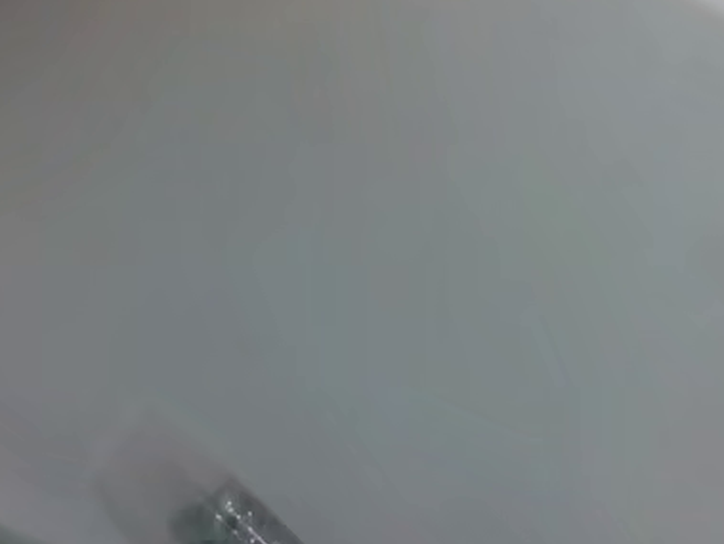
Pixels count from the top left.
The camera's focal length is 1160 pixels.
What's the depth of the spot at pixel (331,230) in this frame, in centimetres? 22.7 centimetres
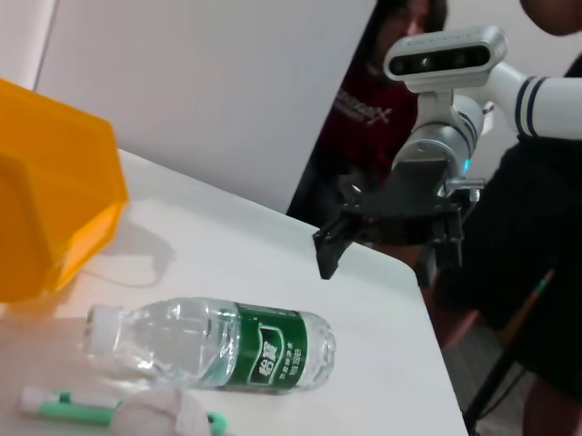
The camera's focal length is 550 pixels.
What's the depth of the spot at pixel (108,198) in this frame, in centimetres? 46.9 centimetres
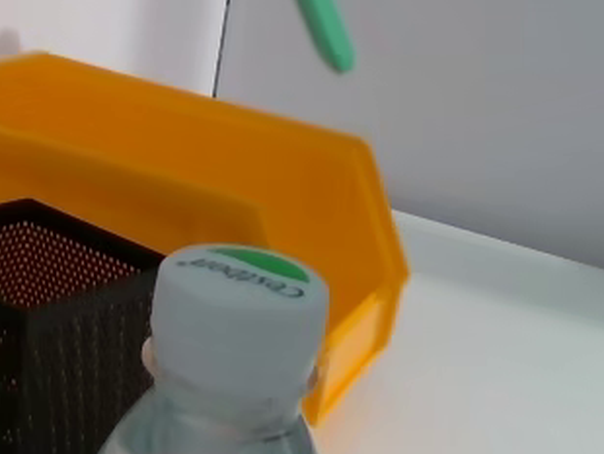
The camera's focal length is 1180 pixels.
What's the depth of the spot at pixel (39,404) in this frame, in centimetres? 36.6 centimetres
